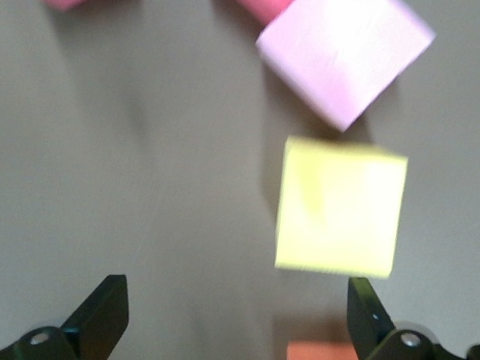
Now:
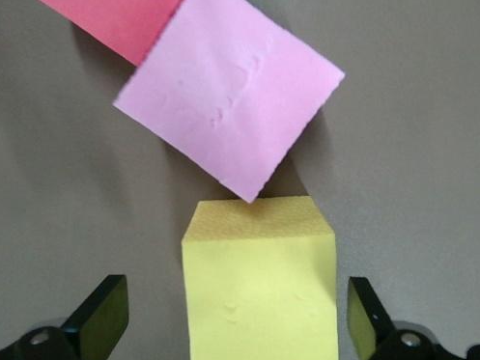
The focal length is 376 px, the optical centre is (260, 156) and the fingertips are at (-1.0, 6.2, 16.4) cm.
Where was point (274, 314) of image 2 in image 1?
[349, 218]
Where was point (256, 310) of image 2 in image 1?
[335, 213]
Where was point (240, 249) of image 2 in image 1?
[332, 162]
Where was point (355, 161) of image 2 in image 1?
[419, 126]
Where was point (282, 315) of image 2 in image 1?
[354, 220]
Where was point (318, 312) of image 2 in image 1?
[383, 223]
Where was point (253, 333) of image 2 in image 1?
[329, 231]
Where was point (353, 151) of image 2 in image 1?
[419, 117]
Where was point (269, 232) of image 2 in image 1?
[354, 154]
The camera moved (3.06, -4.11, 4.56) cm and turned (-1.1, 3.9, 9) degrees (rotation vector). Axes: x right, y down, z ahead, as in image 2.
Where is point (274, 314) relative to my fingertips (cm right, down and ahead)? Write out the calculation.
Match in image 1: (349, 218)
Lens distortion: small
Without the rotation = (349, 218) rotated by (1.1, -3.9, -9) degrees = (330, 197)
Disparity in y = 197 - 314 = -117 px
Pixels from centre = 197 - 156 = 41 px
Depth = (focal length × move down - pixels from centre × move ahead) / disparity = (376 × (-4.11) - 41 × 4.56) / (-117) = (-1545.36 - 186.96) / (-117) = -1732.32 / (-117) = 14.8 cm
Right of the camera = (x - centre x) × depth / focal length = (274 - 260) × 14.8 / 376 = 0.6 cm
Down from the camera = (y - centre y) × depth / focal length = (314 - 156) × 14.8 / 376 = 6.2 cm
Offset = (right, down, depth) - fingertips = (0.6, 6.2, 14.8) - (-1.0, 6.2, 16.4) = (1.6, 0.0, -1.6) cm
Would the fingertips close on that exact spot? yes
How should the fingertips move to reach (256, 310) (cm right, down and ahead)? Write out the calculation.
Match in image 1: (335, 213)
Lens distortion: small
Without the rotation = (335, 213) rotated by (1.1, -3.9, -9) degrees = (316, 195)
Disparity in y = 195 - 310 = -115 px
Pixels from centre = 195 - 156 = 39 px
Depth = (focal length × move down - pixels from centre × move ahead) / disparity = (376 × (-4.11) - 39 × 4.56) / (-115) = (-1545.36 - 177.84) / (-115) = -1723.2 / (-115) = 15.0 cm
Right of the camera = (x - centre x) × depth / focal length = (256 - 260) × 15.0 / 376 = -0.2 cm
Down from the camera = (y - centre y) × depth / focal length = (310 - 156) × 15.0 / 376 = 6.1 cm
Offset = (right, down, depth) - fingertips = (-0.2, 6.1, 15.0) - (-1.0, 6.2, 16.4) = (0.8, -0.1, -1.4) cm
Would the fingertips close on that exact spot? yes
